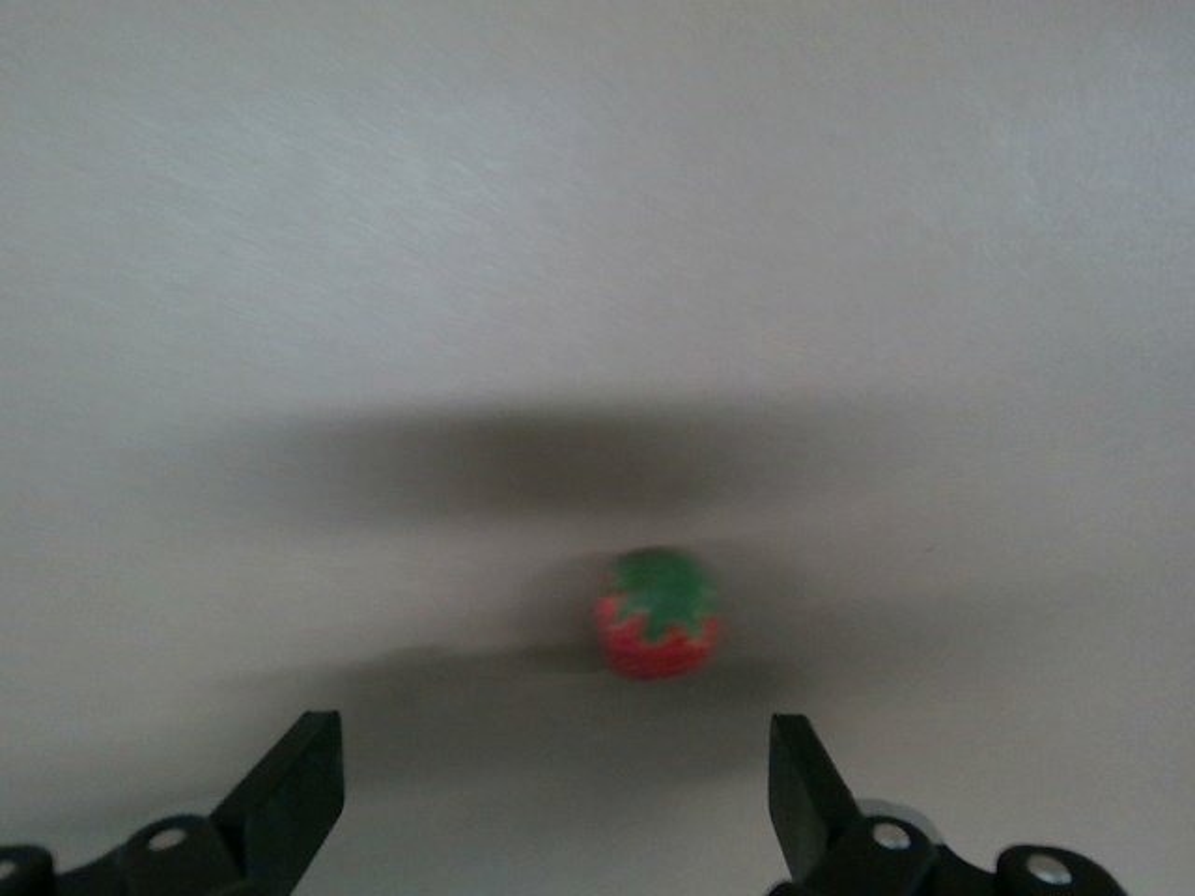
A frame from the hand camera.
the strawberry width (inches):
1.2
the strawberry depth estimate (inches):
6.8
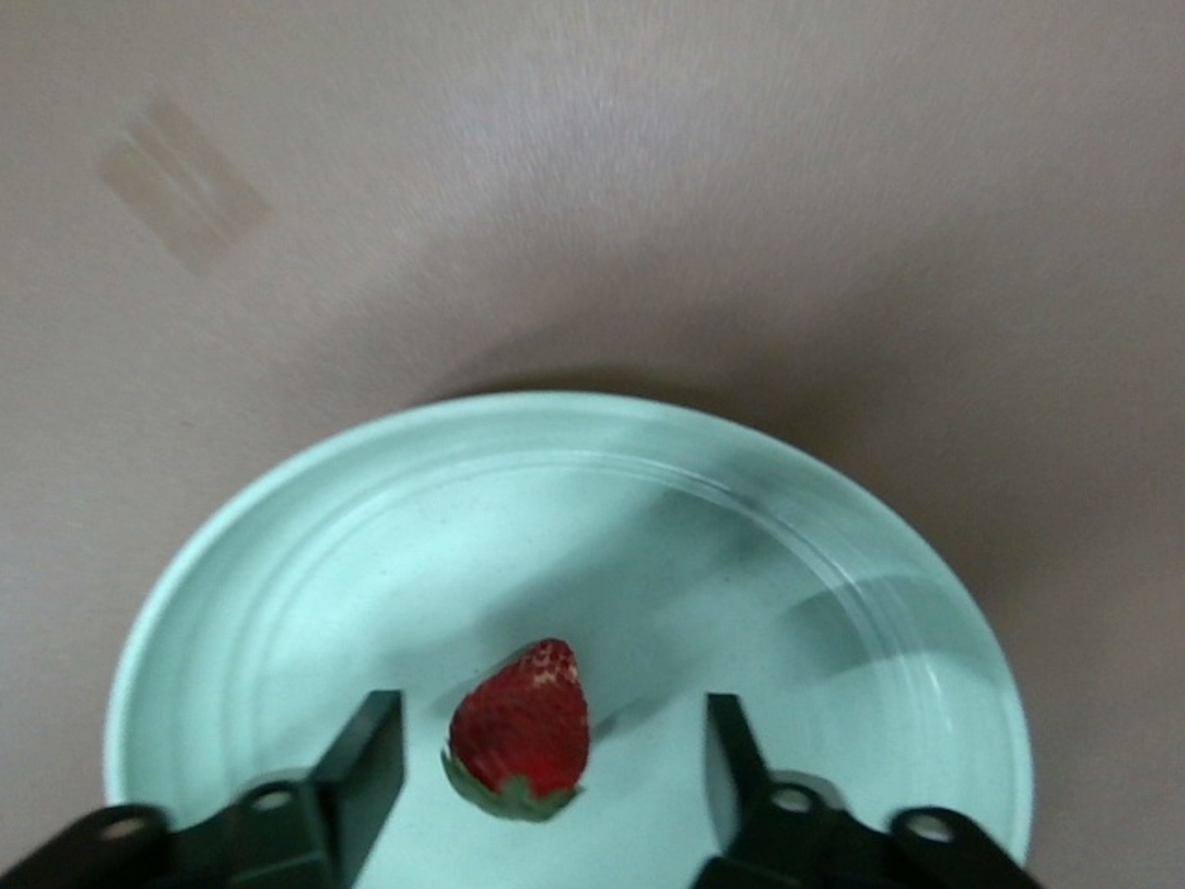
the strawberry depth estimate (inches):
5.7
